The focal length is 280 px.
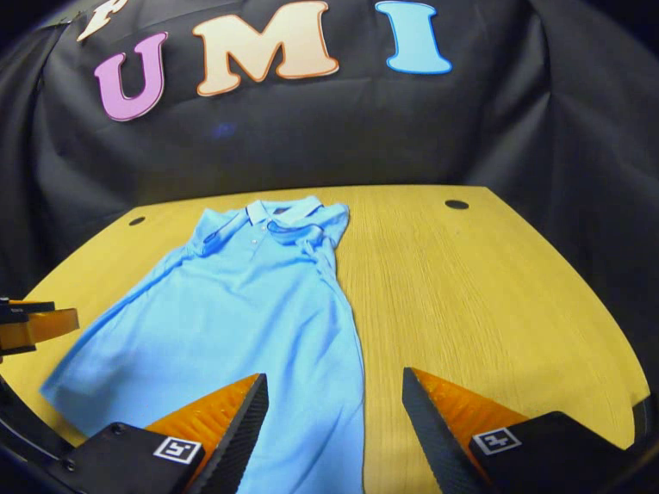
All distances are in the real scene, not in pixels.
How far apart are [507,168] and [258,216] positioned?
27.28 inches

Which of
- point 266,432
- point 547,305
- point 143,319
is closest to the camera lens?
point 266,432

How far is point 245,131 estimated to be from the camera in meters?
0.61

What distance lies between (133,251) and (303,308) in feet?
1.41

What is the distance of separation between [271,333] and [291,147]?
0.53 metres

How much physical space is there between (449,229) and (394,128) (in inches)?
13.03

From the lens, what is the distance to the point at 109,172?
24.29 inches

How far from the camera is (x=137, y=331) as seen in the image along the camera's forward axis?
0.28 meters

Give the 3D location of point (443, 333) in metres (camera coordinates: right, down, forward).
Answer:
(0.121, 0.103, 0.261)

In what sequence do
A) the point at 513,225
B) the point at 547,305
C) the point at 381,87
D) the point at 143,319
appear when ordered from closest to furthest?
the point at 547,305
the point at 143,319
the point at 513,225
the point at 381,87

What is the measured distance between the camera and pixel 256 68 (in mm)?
507

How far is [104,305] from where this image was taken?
0.33 meters

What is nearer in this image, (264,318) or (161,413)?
(161,413)

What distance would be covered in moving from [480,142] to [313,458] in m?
0.81

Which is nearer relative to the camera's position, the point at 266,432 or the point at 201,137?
the point at 266,432

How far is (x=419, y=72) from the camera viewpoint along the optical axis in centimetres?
50.7

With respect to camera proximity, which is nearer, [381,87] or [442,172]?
[381,87]

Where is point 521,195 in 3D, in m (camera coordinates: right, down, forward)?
(0.579, -0.185, 0.671)

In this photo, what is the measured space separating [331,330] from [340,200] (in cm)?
40.1

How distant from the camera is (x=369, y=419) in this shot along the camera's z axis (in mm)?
185

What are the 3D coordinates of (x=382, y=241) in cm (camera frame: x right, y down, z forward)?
(8.7, -1.1, 44.3)

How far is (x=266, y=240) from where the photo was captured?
0.47 m

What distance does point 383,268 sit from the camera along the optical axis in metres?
0.38
